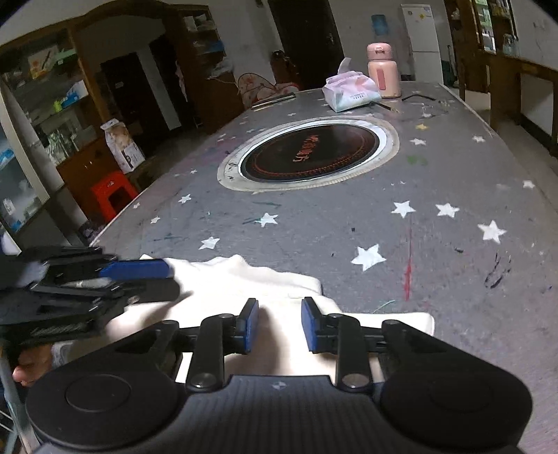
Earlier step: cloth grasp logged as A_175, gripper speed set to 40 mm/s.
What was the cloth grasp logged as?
A_175

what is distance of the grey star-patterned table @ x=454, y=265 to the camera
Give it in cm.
16.8 centimetres

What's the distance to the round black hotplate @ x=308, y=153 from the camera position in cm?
40.3 centimetres

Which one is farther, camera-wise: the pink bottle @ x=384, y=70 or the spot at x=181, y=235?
the pink bottle @ x=384, y=70

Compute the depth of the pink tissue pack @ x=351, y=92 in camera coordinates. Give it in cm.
50.1 centimetres

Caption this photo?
A gripper reaches over a crumpled cream cloth on a grey table decorated with white stars.

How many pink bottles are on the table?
Just one

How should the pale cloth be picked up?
Pinch a raised fold gently and lift it slowly so it doesn't snag.

